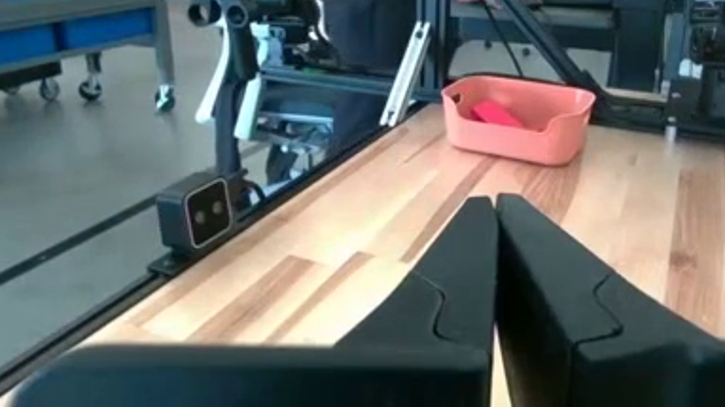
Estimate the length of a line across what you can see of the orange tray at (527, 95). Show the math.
Real size ≈ 15.4 cm
Edges: (443, 106), (585, 130)
Size in pixels = √((585 - 443)² + (130 - 106)²) = 144 px
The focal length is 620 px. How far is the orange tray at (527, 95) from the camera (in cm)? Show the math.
Depth = focal length · real size / size in pixels = 620 · 15.4 / 144 = 66.3 cm
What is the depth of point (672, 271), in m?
0.445
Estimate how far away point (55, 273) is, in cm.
195.8
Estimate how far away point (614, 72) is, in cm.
125.2
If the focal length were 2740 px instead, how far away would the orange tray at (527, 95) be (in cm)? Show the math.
Depth = focal length · real size / size in pixels = 2740 · 15.4 / 144 = 293.0 cm
